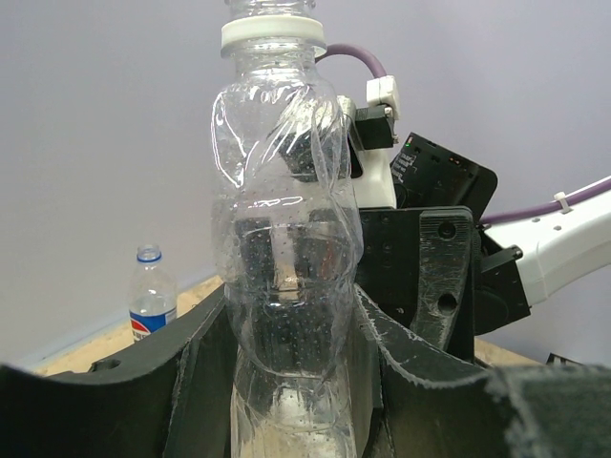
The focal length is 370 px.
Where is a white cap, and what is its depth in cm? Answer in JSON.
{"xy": [251, 28], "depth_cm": 10.1}
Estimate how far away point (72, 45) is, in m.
0.526
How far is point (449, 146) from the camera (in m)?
0.693
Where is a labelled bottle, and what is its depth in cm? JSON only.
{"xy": [151, 296], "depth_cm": 49.2}
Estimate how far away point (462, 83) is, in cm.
65.2
